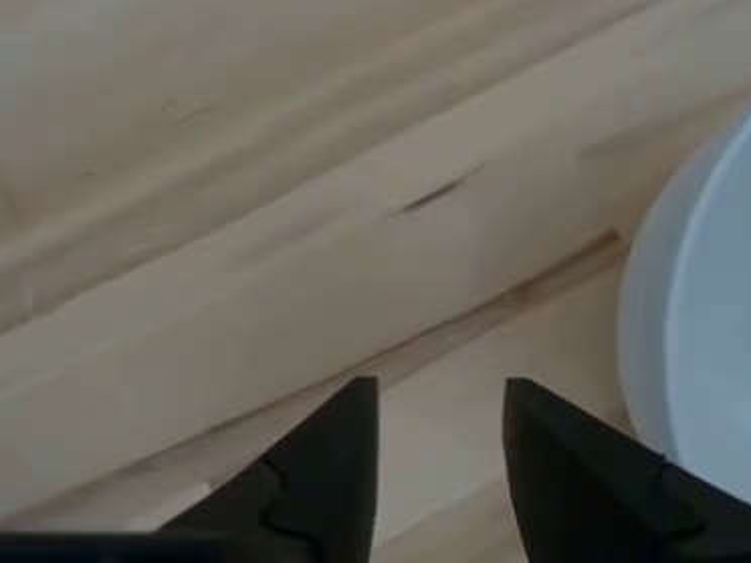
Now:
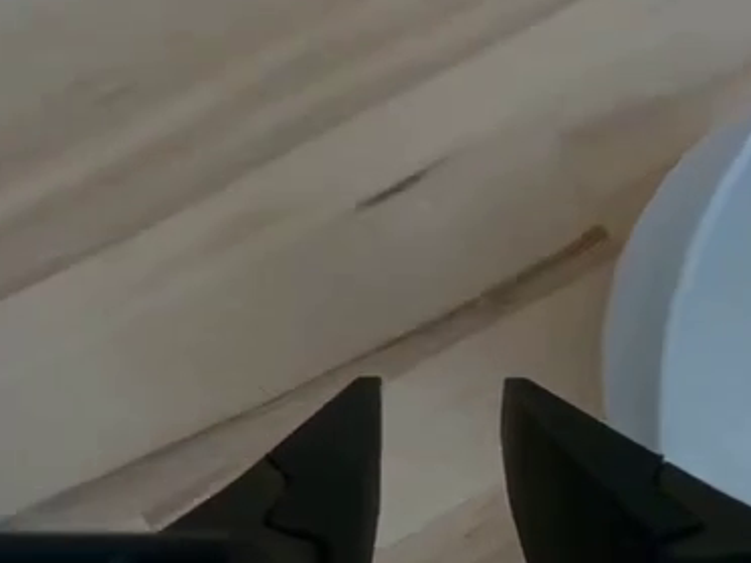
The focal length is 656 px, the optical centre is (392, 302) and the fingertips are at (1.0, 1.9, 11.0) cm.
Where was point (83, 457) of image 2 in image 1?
[156, 429]
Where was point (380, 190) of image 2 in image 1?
[417, 198]
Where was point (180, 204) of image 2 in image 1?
[244, 209]
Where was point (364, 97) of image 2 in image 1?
[405, 119]
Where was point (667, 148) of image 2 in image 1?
[669, 159]
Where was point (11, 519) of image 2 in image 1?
[87, 485]
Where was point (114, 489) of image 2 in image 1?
[181, 458]
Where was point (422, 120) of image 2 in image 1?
[455, 137]
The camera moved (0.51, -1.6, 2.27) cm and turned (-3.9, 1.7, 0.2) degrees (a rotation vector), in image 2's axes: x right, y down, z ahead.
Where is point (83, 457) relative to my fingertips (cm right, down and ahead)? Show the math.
In image 1: (156, 429)
Lens distortion: small
Without the rotation = (156, 429) rotated by (3.9, -1.7, -0.2) degrees = (137, 385)
Disparity in y = 385 - 457 = -72 px
Pixels from centre = 385 - 302 = 83 px
Depth = (focal length * move down - pixels from centre * move ahead) / disparity = (656 * (-1.6) - 83 * 2.27) / (-72) = (-1049.6 - 188.41) / (-72) = -1238.01 / (-72) = 17.2 cm
Right of the camera = (x - centre x) * depth / focal length = (83 - 392) * 17.2 / 656 = -8.1 cm
Down from the camera = (y - centre y) * depth / focal length = (457 - 302) * 17.2 / 656 = 4.1 cm
Offset = (right, down, depth) - fingertips = (-8.1, 4.1, 17.2) - (1.0, 1.9, 11.0) = (-9.1, 2.2, 6.2) cm
Between the fingers? no
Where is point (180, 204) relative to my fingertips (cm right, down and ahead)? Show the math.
In image 1: (244, 209)
Lens distortion: small
Without the rotation = (244, 209) rotated by (3.9, -1.7, -0.2) degrees = (221, 163)
Disparity in x = 221 - 180 = 41 px
Pixels from centre = 221 - 392 = -171 px
Depth = (focal length * move right - pixels from centre * move ahead) / disparity = (656 * 0.51 - (-171) * 2.27) / 41 = (334.56 - (-388.17)) / 41 = 722.73 / 41 = 17.6 cm
Right of the camera = (x - centre x) * depth / focal length = (180 - 392) * 17.6 / 656 = -5.7 cm
Down from the camera = (y - centre y) * depth / focal length = (204 - 302) * 17.6 / 656 = -2.6 cm
Offset = (right, down, depth) - fingertips = (-5.7, -2.6, 17.6) - (1.0, 1.9, 11.0) = (-6.7, -4.5, 6.6) cm
Between the fingers? no
